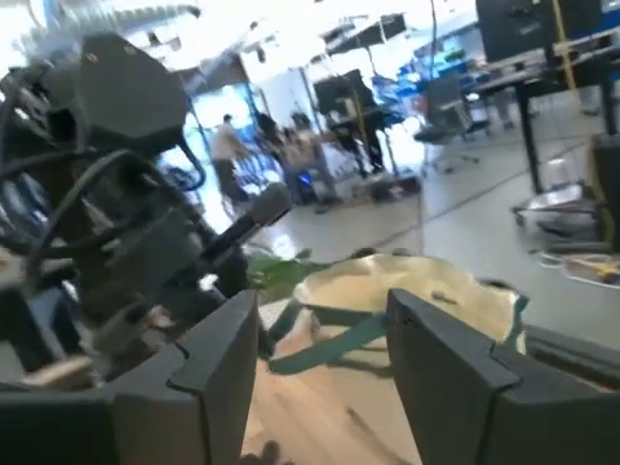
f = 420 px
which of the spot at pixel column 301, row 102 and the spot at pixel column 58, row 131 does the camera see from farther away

The spot at pixel column 301, row 102

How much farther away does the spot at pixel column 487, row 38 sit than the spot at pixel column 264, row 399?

Approx. 222.9 centimetres

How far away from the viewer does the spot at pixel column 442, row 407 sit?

Approx. 7.9 centimetres

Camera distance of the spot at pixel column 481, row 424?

Approx. 6.7 centimetres

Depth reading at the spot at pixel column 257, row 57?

Approx. 510.7 centimetres

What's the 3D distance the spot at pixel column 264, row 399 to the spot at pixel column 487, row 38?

Approx. 290.6 centimetres

